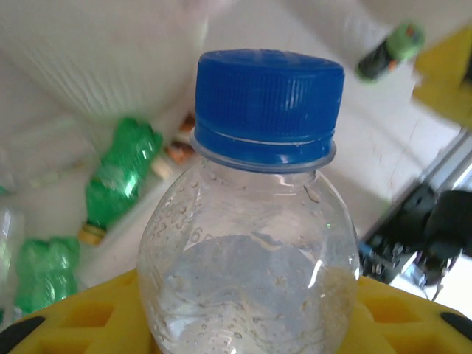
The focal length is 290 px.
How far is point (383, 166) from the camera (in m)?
0.504
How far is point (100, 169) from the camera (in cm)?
34.4
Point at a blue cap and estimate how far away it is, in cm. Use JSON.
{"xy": [268, 103], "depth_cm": 5.9}
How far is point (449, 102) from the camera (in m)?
0.241
